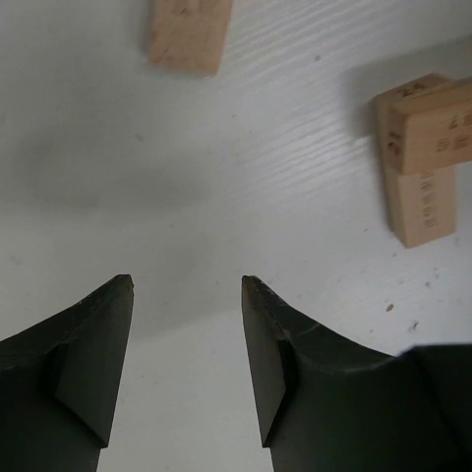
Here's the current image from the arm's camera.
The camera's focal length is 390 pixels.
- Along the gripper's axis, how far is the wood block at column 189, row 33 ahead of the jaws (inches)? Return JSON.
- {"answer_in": 2.0}
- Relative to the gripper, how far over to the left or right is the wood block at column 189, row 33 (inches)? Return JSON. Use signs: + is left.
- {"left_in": -0.1}
